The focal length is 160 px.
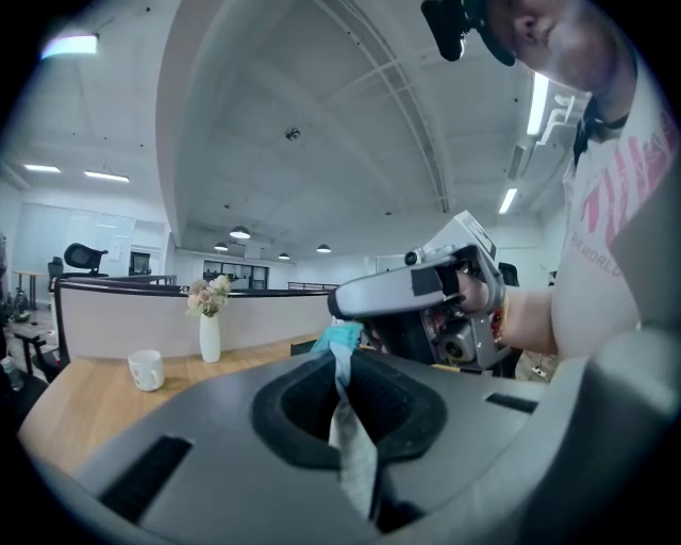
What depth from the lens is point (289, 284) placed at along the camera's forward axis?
5.672m

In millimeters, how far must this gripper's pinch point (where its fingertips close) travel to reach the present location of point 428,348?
86

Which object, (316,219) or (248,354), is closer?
(248,354)

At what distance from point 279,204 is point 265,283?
2890 mm

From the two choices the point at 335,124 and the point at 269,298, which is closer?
the point at 269,298

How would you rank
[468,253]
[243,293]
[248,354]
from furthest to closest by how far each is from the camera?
[243,293]
[248,354]
[468,253]

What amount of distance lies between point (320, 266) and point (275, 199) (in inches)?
113.15

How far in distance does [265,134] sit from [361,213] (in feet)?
10.953

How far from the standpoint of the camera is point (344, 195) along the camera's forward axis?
3890 millimetres

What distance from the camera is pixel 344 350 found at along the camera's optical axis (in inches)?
3.89

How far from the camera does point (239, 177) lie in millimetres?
2947

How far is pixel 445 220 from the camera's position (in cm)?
420.4

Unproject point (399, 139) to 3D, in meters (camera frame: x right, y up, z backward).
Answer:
(1.007, 2.226, -2.224)

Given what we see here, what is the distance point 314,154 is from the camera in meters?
2.633

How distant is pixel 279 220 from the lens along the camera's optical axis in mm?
5101

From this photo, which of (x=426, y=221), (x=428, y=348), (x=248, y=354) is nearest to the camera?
(x=428, y=348)

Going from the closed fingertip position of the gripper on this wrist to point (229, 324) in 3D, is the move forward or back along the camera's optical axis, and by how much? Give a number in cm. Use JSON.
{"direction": "forward", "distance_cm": 47.0}

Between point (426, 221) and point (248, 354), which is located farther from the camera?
point (426, 221)

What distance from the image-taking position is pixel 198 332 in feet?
1.560

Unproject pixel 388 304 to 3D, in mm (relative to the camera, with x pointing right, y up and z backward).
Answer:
(30, -23, -97)

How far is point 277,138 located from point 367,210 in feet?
10.054

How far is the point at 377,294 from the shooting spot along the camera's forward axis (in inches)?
3.91

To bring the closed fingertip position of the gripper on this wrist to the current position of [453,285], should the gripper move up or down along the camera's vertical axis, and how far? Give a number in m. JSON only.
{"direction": "up", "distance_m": 0.039}

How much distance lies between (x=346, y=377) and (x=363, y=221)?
18.128 feet

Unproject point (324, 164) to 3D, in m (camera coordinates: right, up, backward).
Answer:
(-0.341, 2.112, -2.884)

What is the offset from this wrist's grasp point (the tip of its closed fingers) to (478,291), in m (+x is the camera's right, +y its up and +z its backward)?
(0.115, 0.034, -0.007)

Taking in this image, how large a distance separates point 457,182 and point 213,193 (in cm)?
600.8
